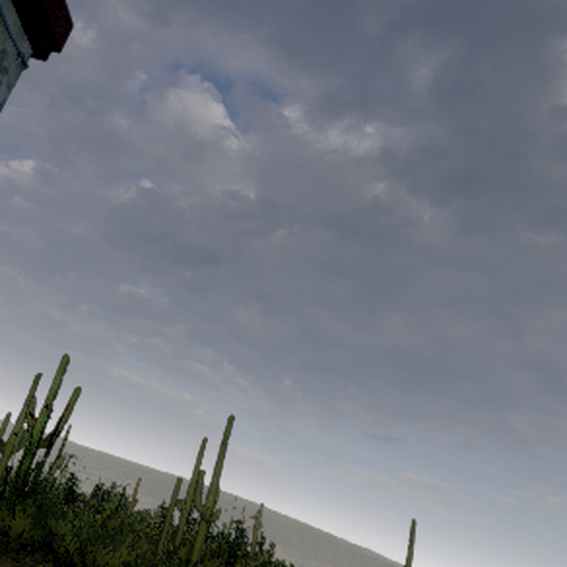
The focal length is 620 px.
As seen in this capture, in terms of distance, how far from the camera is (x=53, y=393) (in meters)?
29.4

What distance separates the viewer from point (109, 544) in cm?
1960

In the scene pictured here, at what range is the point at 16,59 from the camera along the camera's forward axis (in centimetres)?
250

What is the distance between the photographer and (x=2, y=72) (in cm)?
243

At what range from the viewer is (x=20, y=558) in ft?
68.0

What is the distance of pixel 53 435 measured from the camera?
1067 inches
